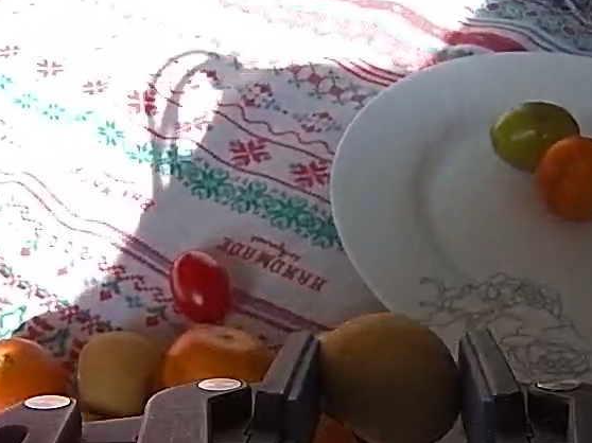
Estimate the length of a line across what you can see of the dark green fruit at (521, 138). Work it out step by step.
True size ~ 3.2 cm
Opposite edges: (500, 156), (561, 107)
Size in pixels = sqrt((561 - 500)**2 + (156 - 107)**2) = 78 px
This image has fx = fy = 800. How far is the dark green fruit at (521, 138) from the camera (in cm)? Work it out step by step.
Depth = focal length * true size / size in pixels = 800 * 3.2 / 78 = 32.8 cm
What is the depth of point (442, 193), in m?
0.301
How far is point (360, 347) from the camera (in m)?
0.136
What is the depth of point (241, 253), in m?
0.271
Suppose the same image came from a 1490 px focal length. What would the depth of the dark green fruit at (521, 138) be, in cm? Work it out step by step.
Depth = focal length * true size / size in pixels = 1490 * 3.2 / 78 = 61.1 cm
